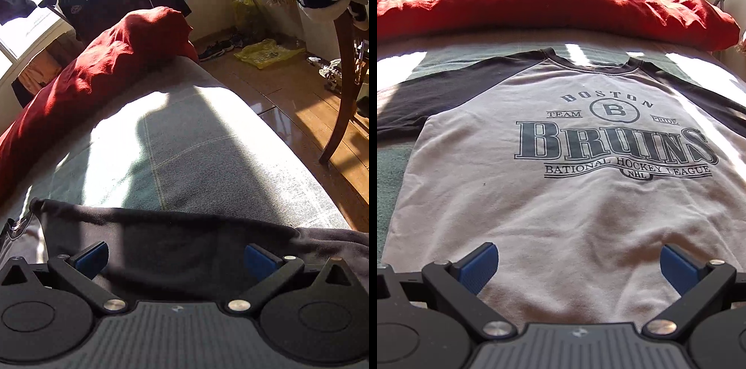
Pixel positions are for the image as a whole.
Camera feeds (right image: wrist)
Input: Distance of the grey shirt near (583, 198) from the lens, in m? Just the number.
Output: 0.224
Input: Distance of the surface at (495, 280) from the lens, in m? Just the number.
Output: 0.174
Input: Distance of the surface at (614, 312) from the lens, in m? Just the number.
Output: 0.162
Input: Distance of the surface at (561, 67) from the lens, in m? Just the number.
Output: 0.428
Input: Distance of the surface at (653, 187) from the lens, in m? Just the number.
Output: 0.248
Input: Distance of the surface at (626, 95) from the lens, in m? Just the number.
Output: 0.366
